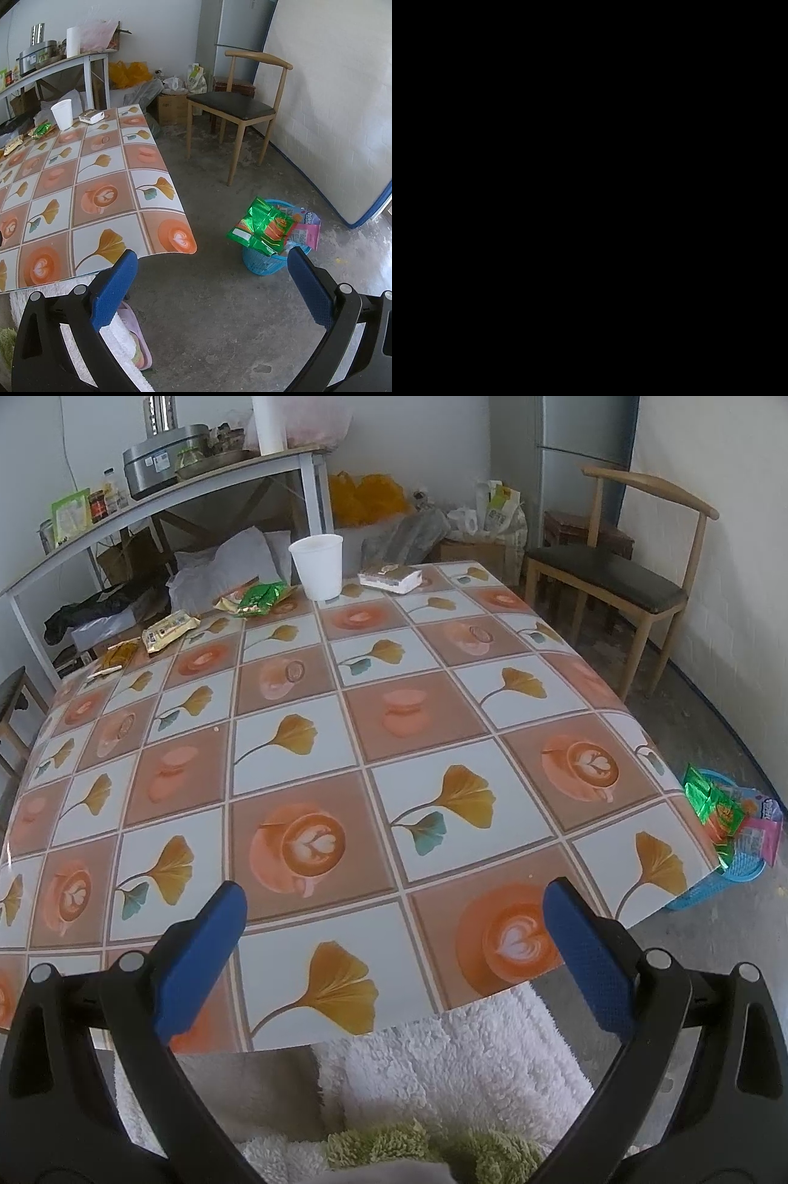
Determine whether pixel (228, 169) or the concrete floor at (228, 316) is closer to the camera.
The concrete floor at (228, 316).
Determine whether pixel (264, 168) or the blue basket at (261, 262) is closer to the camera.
The blue basket at (261, 262).
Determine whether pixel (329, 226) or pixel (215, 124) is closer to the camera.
Pixel (329, 226).
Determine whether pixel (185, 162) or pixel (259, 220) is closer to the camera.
Pixel (259, 220).
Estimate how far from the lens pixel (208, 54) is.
144.4 cm.
